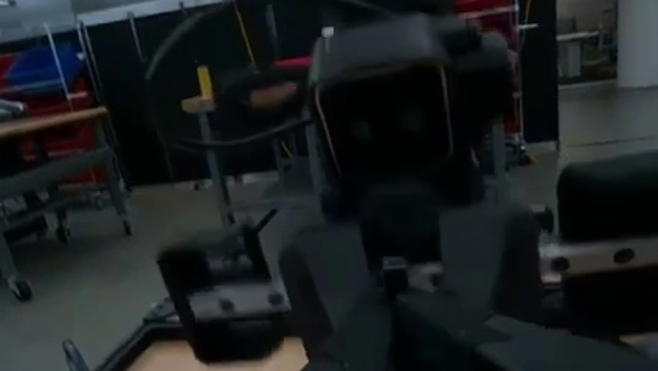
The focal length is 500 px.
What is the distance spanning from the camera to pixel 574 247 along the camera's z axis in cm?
17.3

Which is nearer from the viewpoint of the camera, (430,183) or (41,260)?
(430,183)

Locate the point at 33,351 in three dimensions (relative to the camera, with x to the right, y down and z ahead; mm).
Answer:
(-1360, 766, 2302)

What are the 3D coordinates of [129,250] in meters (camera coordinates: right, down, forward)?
(-1.347, 0.445, 3.427)

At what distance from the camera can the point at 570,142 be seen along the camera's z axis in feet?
12.291

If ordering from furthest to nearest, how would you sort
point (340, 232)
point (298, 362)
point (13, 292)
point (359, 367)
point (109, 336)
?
point (13, 292) > point (109, 336) > point (298, 362) > point (340, 232) > point (359, 367)

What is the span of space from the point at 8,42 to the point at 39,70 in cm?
66.8

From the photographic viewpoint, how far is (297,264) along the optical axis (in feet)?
0.581

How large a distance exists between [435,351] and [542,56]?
4.150 m

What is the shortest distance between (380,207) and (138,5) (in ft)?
16.279

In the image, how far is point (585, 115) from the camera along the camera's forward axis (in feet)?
14.295

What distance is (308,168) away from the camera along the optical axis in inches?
136.26

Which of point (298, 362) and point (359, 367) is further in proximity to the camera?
point (298, 362)

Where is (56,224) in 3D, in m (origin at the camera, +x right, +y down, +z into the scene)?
(-2.150, 0.312, 4.028)

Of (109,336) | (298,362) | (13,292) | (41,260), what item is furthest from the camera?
(41,260)

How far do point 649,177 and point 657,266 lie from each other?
0.103ft

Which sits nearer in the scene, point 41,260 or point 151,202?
point 41,260

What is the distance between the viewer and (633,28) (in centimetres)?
467.0

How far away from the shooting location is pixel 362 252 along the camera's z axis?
16.5 cm

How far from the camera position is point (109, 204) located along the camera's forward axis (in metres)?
4.434

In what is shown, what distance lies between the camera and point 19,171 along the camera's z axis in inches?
141.96

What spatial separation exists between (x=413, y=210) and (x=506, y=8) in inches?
139.13

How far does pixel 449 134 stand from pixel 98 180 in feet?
13.931
